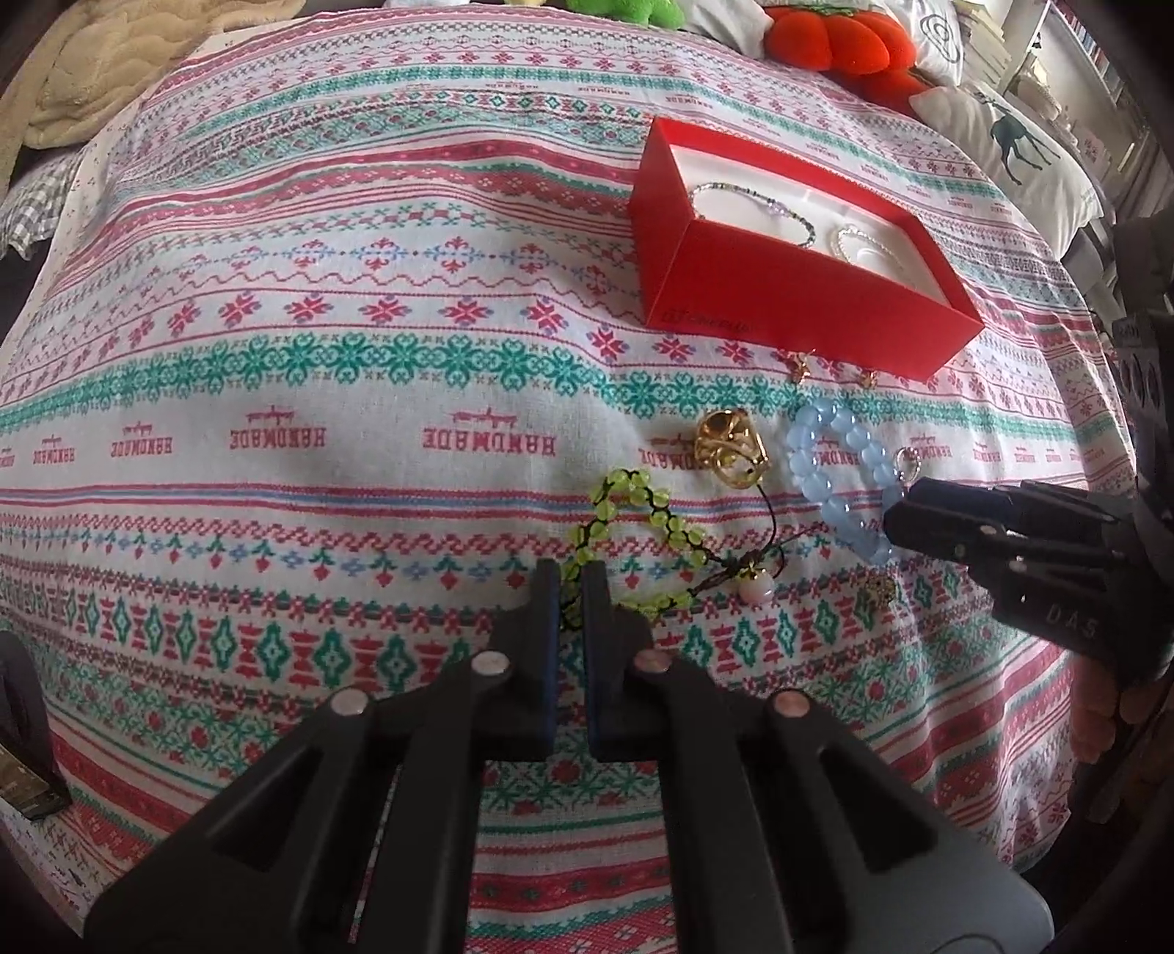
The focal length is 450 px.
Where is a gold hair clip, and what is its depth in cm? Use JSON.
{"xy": [727, 445], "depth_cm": 14.8}
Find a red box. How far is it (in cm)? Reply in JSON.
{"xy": [715, 279], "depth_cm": 15.1}
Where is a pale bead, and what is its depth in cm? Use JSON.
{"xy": [756, 591], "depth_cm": 13.5}
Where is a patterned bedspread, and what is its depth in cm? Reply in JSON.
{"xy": [332, 365], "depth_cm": 12.6}
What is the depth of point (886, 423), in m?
0.177
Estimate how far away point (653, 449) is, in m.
0.151
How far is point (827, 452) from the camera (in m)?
0.163
